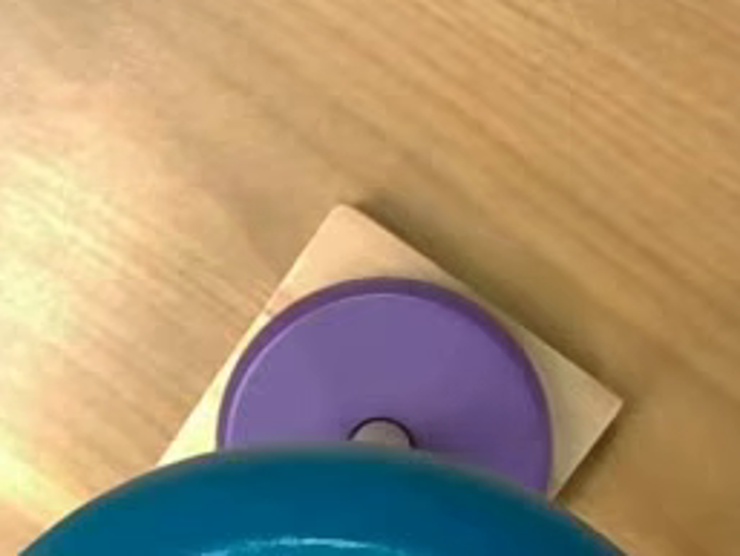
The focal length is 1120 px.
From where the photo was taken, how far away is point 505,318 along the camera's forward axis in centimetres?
27.2

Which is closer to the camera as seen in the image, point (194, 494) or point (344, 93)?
point (194, 494)

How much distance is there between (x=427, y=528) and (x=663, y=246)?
229 mm

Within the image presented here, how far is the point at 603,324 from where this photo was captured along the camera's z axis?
11.30 inches

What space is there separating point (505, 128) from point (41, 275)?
125 mm

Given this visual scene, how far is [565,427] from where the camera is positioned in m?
0.268

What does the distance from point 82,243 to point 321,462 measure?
0.228 m

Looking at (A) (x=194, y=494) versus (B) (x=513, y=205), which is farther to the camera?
(B) (x=513, y=205)

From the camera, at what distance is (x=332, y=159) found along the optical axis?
0.289 meters

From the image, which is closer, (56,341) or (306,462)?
(306,462)

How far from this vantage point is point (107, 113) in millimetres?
291

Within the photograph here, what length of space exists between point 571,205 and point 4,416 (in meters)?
0.158

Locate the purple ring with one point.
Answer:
(387,364)

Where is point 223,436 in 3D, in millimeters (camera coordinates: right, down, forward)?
(-34, 36, 252)

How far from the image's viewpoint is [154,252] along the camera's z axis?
291mm

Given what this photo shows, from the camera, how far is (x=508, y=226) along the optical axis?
288 mm

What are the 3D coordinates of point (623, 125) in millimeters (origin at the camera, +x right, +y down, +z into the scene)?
(62, -37, 286)

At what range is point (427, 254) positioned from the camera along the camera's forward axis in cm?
28.8
